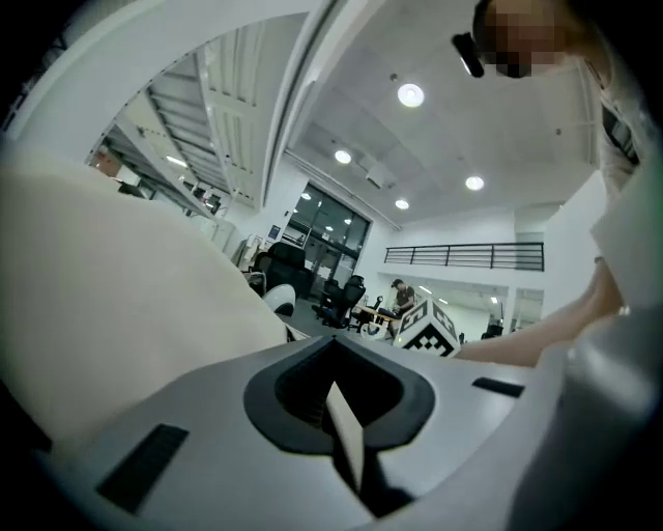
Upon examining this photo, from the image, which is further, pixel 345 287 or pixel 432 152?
pixel 432 152

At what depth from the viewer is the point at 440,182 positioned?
179.10 inches

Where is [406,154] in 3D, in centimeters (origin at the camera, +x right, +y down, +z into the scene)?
(247.9, -350.9, 430.1)

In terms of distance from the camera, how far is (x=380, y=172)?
4969 millimetres

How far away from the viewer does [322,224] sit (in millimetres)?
6147

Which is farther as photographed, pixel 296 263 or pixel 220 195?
pixel 220 195

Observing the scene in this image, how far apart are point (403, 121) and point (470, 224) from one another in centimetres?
402.0

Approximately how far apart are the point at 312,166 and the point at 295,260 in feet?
16.80

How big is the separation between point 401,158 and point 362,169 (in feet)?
4.89

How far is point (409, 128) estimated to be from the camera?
11.331ft

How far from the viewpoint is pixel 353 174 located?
18.777ft

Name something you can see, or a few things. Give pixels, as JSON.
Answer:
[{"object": "thin pale strip", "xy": [347, 441]}]

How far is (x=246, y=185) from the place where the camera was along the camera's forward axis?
3.73m

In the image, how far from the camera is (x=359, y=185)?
602.1cm

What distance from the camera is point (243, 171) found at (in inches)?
120.89

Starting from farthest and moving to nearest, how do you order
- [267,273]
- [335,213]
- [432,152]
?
[335,213]
[432,152]
[267,273]

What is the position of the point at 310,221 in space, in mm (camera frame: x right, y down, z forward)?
(-827, -1496, 5922)

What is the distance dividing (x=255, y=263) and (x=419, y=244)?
20.558 ft
